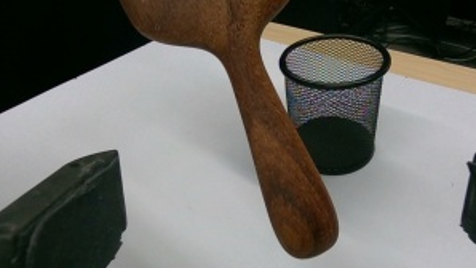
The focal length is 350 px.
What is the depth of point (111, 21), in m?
0.779
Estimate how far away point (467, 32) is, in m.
1.837
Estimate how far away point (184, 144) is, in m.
0.376
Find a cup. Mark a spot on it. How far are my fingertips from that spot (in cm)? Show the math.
Where the fingertips would meet: pixel (288, 160), depth ~ 11.2 cm
Cup: pixel (336, 64), depth ~ 32.9 cm
Forward = object depth - fingertip depth = 32.9 - 11.2 = 21.7 cm
Right of the fingertips ~ 6.2 cm
Down from the fingertips ~ -7.8 cm
Total distance = sqrt(forward**2 + right**2 + down**2) = sqrt(21.7**2 + 6.2**2 + (-7.8)**2) = 23.9 cm
